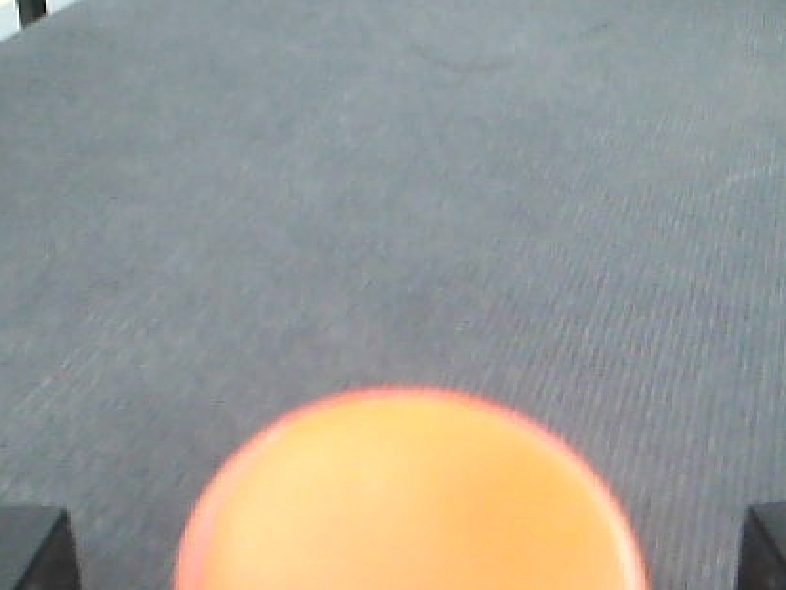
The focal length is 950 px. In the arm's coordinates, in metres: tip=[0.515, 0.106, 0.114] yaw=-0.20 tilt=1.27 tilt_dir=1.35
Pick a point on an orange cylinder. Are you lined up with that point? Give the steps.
Orange cylinder: at (414, 573)
Spot straight below the gripper: (404, 529)
Offset right in the image ≈ -0.001 m
Offset up in the image ≈ -0.022 m
Image right, in the arm's axes = (cos(yaw), sin(yaw)) = (cos(-0.20), sin(-0.20)) = (0.980, -0.199)
Image up, in the arm's axes = (-sin(yaw), cos(yaw)) = (0.199, 0.980)
Move = offset right × image right + offset up × image up = -0.001 × (0.980, -0.199) + (-0.022) × (0.199, 0.980) = (-0.005, -0.021) m
Target = tip + move = (0.515, 0.106) + (-0.005, -0.021) = (0.510, 0.085) m
Length of the move = √((-0.005)² + (-0.021)²) = 0.022 m
Lined up (within 0.02 m)? 0.022 ≥ 0.02, so no
